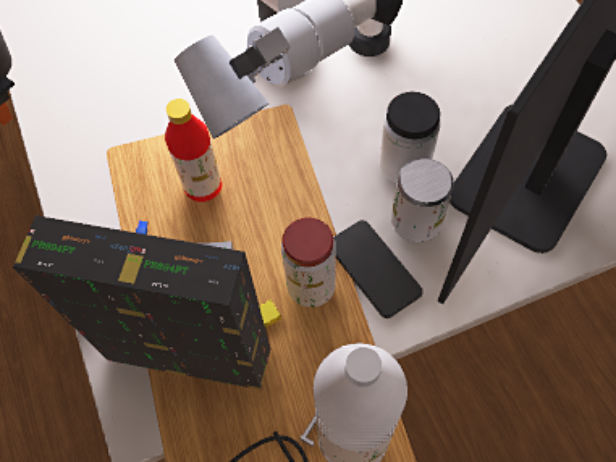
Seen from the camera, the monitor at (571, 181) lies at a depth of 986 mm.
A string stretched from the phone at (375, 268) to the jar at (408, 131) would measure 191 mm.
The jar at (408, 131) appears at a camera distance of 892 mm.
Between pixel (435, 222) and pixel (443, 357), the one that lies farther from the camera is pixel (443, 357).
